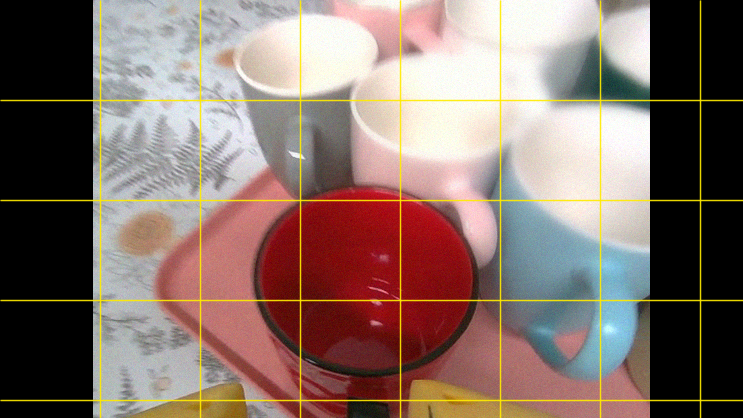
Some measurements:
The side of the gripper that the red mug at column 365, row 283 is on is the right.
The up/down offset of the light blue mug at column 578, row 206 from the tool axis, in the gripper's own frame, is 0.4 cm up.
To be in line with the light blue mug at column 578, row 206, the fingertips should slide 13.2 cm right.
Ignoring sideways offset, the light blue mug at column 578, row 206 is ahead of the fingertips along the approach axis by 12.5 cm.
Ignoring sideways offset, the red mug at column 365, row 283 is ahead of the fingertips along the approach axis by 12.4 cm.
